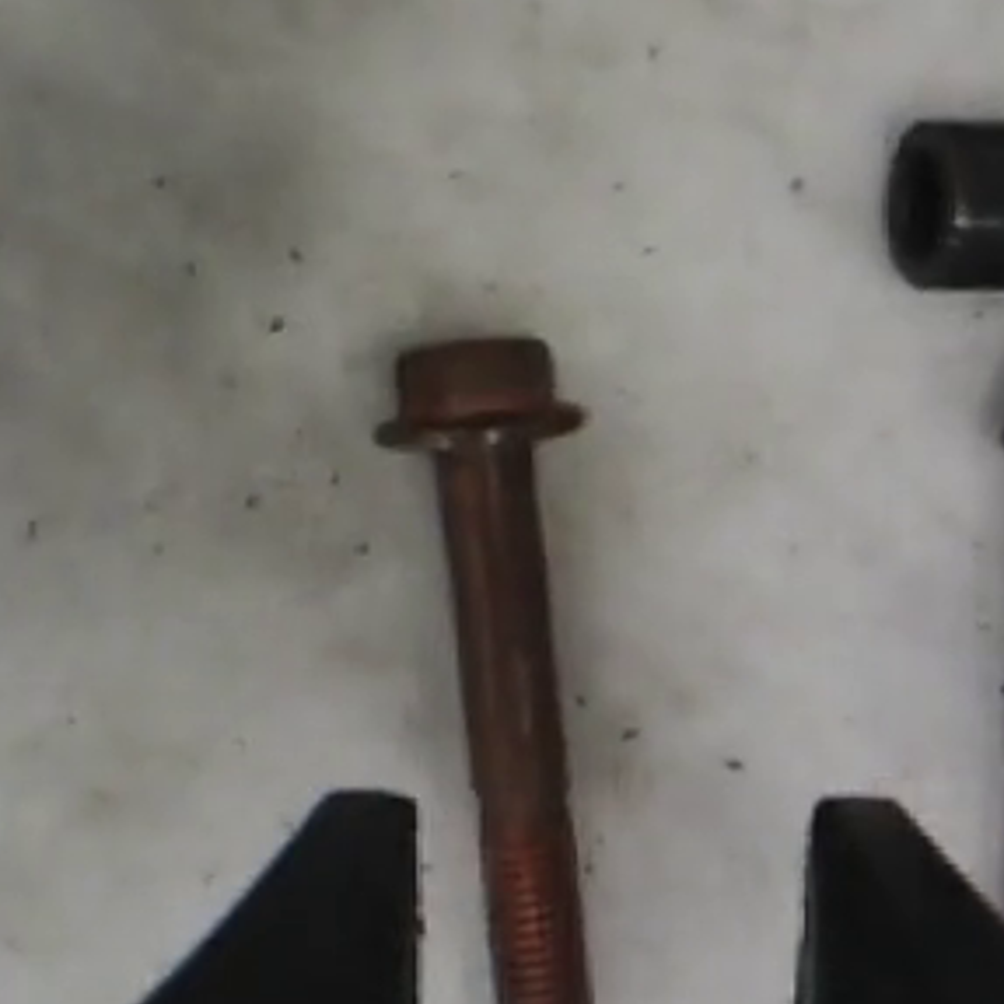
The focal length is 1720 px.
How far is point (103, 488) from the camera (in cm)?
16.4
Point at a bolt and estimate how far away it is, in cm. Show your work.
Pixel: (484, 404)
Edge pixels: (479, 340), (490, 953)
Span in pixels = √((490 - 479)² + (953 - 340)²) = 613 px
Actual span ≈ 5.9 cm
Distance from the camera = focal length · actual span / span in pixels = 1720 · 5.9 / 613 = 16.6 cm
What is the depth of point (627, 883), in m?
0.176
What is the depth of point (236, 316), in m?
0.167
